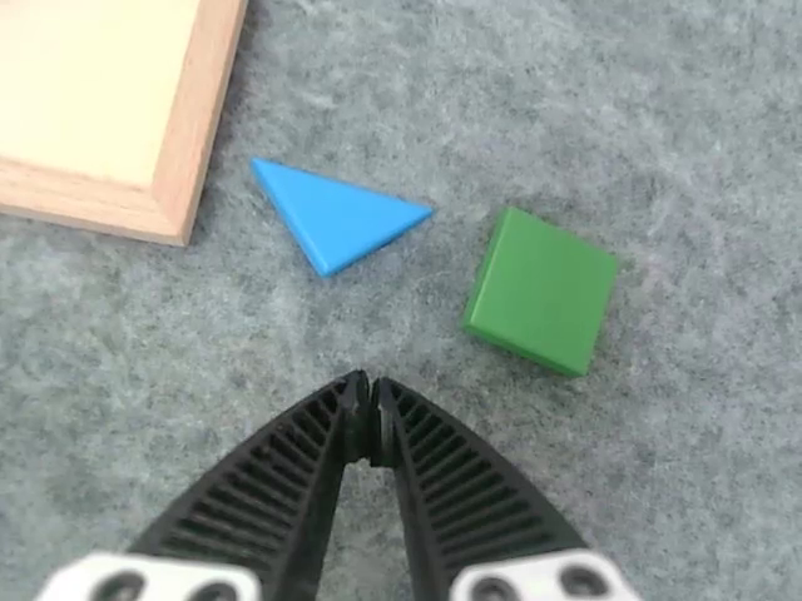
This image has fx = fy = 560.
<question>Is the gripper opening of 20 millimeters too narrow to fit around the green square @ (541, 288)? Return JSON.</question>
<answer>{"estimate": true}</answer>
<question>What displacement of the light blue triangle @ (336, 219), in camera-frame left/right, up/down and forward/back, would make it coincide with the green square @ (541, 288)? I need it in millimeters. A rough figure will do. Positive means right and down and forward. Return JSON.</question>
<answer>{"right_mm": 54, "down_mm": 17, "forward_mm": 8}</answer>
